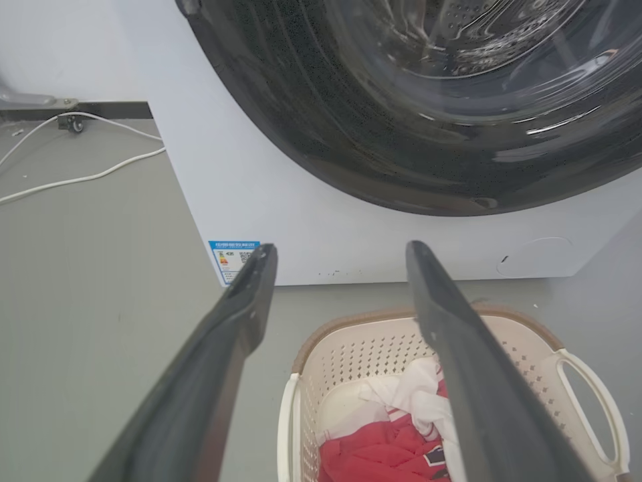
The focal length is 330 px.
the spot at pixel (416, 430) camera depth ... 40.8 centimetres
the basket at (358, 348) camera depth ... 43.2 centimetres
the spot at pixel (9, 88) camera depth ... 91.8 centimetres
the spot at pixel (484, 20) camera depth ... 30.2 centimetres
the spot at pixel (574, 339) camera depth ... 51.6 centimetres
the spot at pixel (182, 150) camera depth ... 35.9 centimetres
